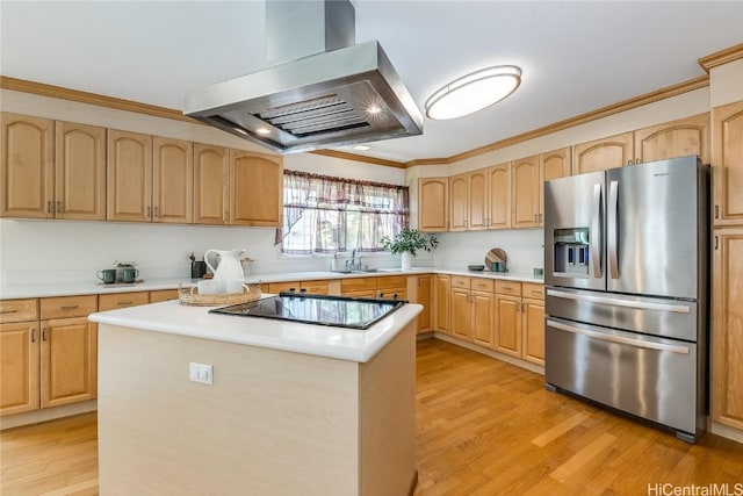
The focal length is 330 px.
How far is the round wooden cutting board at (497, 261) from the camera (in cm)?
426.6
